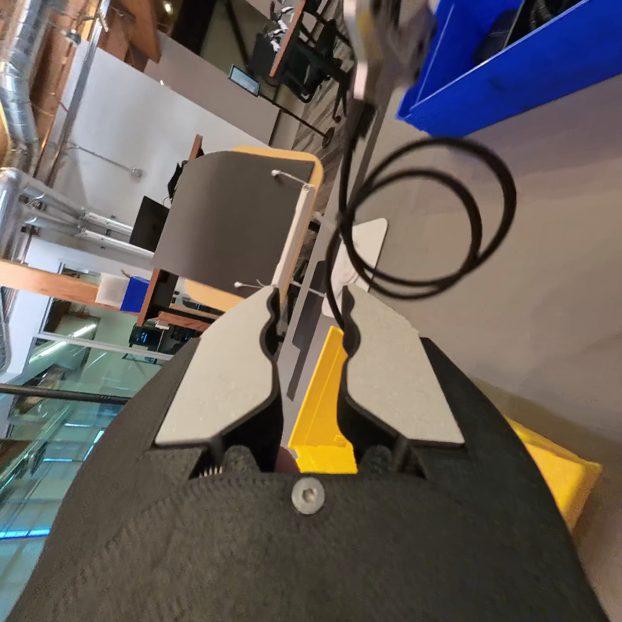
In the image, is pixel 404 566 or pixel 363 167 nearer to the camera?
pixel 404 566

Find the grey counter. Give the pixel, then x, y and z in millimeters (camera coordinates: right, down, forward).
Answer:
(527, 301), at (230, -11, 284)

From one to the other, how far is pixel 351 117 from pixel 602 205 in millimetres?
259

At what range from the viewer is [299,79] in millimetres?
2542

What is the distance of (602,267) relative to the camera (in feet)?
0.787

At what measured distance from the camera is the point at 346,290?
0.121 meters

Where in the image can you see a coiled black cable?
(441,219)

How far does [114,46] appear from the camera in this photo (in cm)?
465.2

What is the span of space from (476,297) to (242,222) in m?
0.435

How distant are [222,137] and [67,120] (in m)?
1.940

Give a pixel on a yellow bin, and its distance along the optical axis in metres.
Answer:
(320,405), 0.440 metres

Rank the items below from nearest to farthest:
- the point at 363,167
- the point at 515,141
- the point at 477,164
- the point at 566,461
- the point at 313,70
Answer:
the point at 566,461
the point at 515,141
the point at 477,164
the point at 363,167
the point at 313,70

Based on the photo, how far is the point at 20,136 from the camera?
2.558 meters

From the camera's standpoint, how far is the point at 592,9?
0.713ft

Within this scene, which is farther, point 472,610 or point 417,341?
point 417,341

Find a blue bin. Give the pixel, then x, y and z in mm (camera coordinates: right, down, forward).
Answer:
[509,77], at (223, -263, 299)

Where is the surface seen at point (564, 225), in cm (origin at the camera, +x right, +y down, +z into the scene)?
(25.9, -8.8, 27.3)

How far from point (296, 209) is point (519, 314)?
0.368m

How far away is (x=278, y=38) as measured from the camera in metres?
2.196

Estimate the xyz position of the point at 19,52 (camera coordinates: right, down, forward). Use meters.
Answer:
(-2.436, -2.166, 2.222)

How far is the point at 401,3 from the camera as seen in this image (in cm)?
13.7
